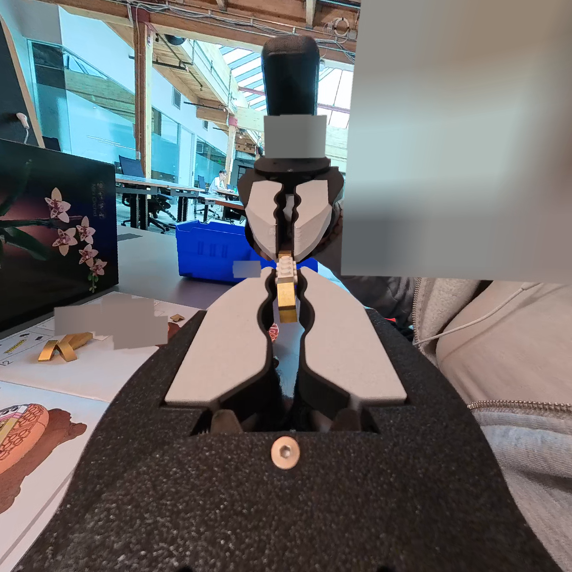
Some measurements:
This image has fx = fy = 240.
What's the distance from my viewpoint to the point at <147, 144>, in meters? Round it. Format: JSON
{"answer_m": 3.95}
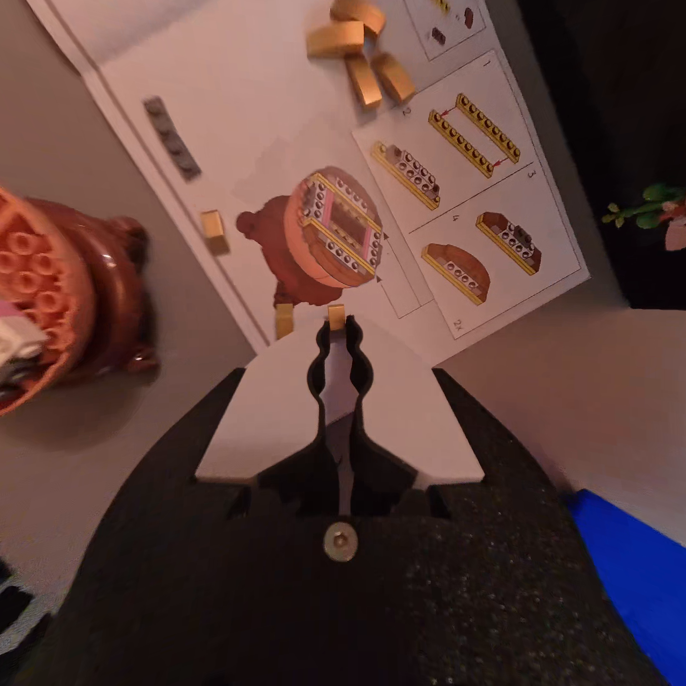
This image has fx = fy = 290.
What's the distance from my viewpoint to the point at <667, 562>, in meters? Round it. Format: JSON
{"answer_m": 0.12}
